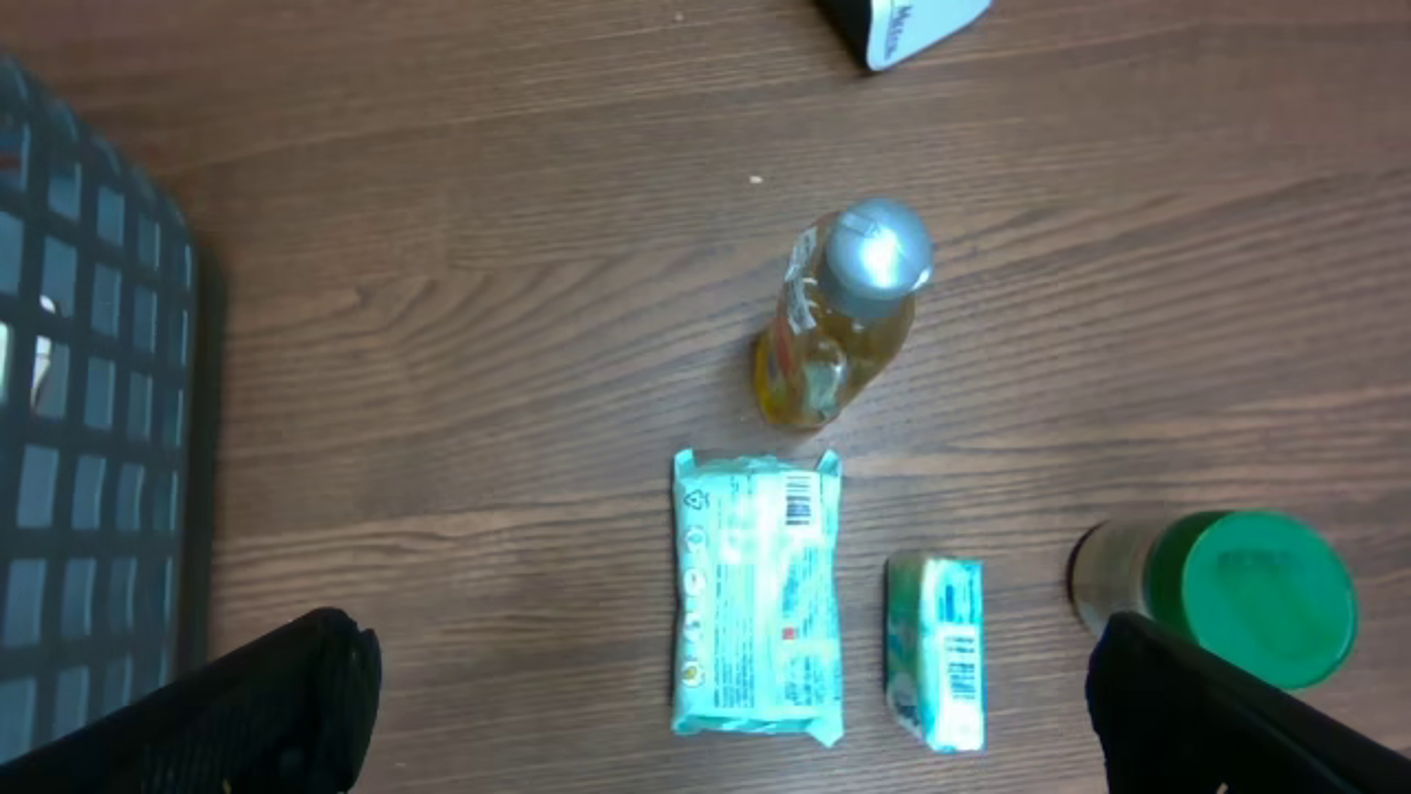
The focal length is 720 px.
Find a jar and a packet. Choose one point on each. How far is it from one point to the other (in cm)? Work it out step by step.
Jar: pixel (1231, 574), depth ≈ 26.6 cm
Packet: pixel (757, 506), depth ≈ 32.5 cm
Offset in the image plane ≈ 17.5 cm
Depth offset = 32.5 − 26.6 = 5.9 cm
Total distance = √(offset in the image plane² + depth offset²) = √(17.5² + 5.9²) = 18.5 cm
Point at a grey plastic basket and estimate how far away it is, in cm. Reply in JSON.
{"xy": [95, 234], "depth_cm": 26.8}
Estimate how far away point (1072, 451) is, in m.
0.359
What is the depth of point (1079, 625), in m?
0.342
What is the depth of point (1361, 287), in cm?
37.8
